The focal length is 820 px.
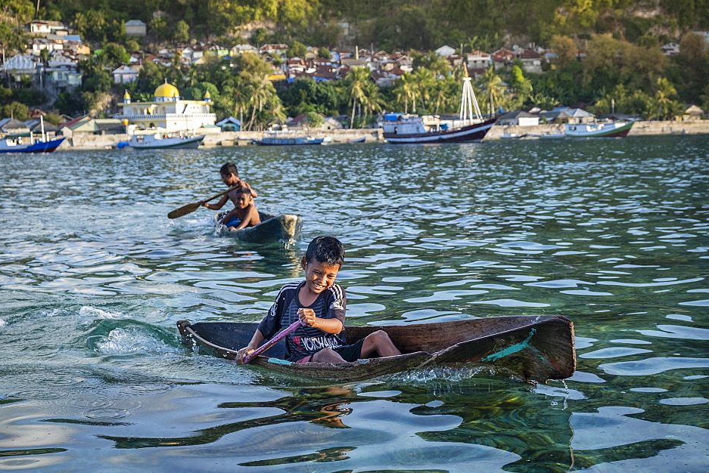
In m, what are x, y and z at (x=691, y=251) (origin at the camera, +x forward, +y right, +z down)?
(12.34, 5.06, 0.22)

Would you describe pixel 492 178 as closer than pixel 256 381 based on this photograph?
No

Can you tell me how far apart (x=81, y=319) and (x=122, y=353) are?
5.03 feet

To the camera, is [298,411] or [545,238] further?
[545,238]

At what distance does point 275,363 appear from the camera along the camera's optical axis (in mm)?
6560

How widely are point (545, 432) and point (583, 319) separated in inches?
128

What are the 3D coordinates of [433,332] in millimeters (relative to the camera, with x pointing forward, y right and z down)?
(6528, 624, 765)

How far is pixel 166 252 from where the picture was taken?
1388cm

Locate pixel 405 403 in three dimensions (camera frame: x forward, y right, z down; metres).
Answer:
(6.02, 0.37, 1.22)

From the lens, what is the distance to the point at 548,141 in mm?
71214

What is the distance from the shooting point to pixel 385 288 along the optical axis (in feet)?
34.3

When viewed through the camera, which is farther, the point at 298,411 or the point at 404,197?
the point at 404,197

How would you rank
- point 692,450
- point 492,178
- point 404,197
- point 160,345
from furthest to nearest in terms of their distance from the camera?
1. point 492,178
2. point 404,197
3. point 160,345
4. point 692,450

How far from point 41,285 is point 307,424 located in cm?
668

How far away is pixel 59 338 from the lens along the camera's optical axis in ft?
27.2

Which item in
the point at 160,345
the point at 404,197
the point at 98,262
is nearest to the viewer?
the point at 160,345

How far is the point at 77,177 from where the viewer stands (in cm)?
3708

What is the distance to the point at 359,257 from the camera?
13.0m

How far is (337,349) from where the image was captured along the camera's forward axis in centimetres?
664

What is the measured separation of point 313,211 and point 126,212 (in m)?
4.78

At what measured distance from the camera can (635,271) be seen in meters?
10.9

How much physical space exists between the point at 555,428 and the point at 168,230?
1275 centimetres

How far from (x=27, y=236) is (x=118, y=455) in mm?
12346
